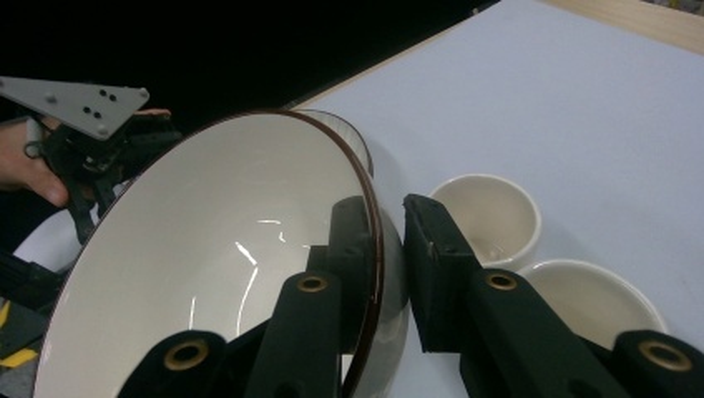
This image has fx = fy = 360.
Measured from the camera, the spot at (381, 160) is 33.7 cm away.
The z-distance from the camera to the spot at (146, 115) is 35.1 cm.
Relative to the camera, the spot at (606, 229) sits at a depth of 24.0 cm.
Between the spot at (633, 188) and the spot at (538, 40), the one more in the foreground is the spot at (633, 188).
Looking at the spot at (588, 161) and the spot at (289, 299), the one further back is the spot at (588, 161).
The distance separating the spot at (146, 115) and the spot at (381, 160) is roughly 23.3 cm.
